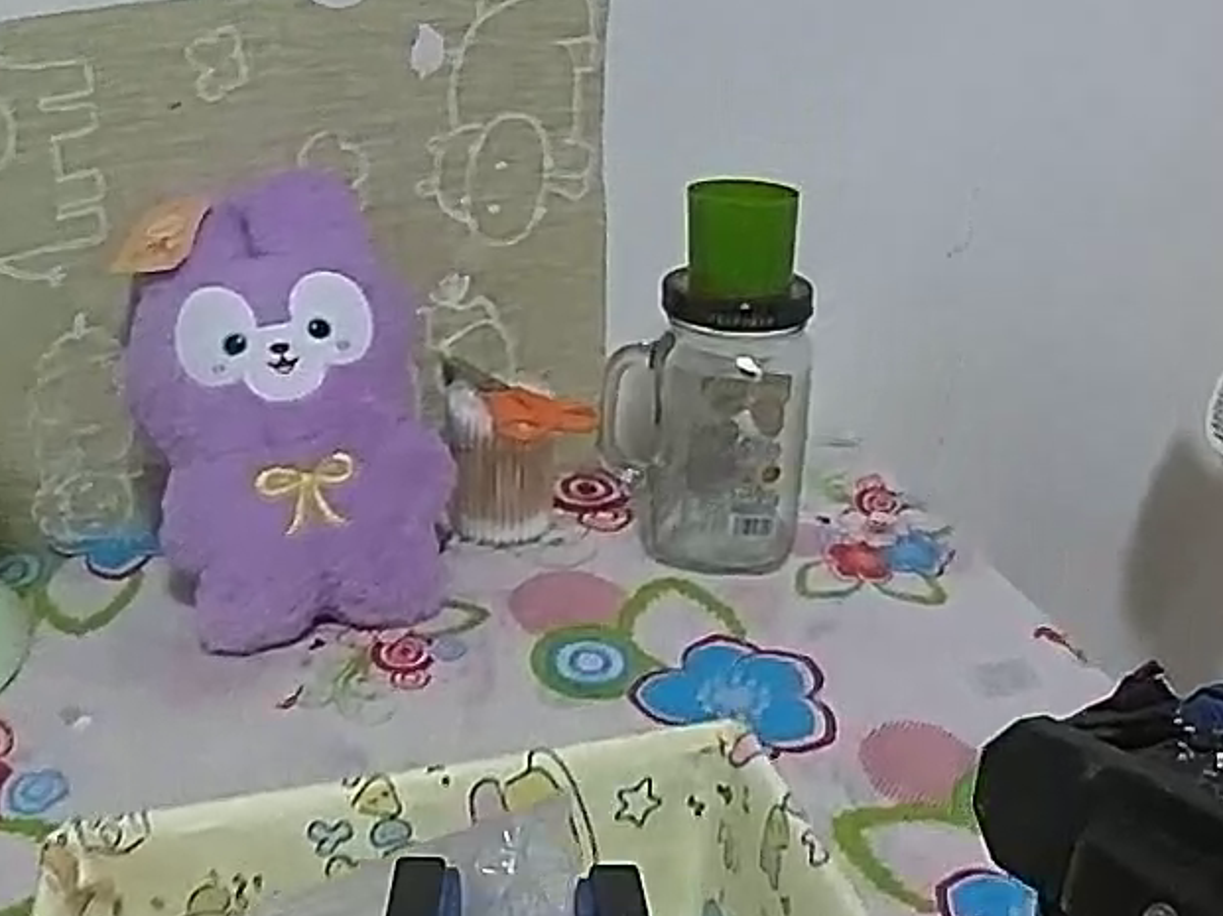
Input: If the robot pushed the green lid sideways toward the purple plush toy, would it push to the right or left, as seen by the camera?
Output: left
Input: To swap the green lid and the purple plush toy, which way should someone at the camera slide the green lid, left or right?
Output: left
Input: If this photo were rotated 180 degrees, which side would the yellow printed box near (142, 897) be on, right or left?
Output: right
